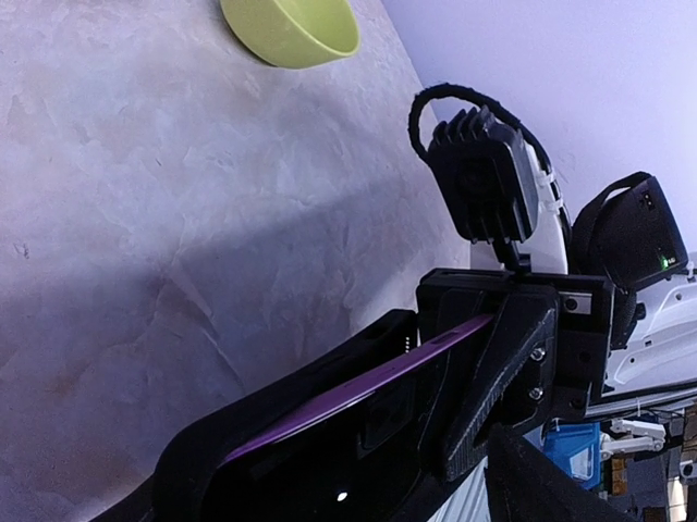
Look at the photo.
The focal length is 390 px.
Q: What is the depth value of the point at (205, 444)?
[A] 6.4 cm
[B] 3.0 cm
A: A
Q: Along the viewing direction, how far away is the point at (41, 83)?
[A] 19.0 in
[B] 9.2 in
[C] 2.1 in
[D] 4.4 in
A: D
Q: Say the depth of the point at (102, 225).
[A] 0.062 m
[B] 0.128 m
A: B
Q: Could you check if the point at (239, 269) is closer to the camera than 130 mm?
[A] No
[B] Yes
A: A
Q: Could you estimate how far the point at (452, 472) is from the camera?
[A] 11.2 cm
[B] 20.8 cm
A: A
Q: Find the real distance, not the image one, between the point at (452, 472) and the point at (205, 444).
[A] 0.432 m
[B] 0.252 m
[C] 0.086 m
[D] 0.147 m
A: C
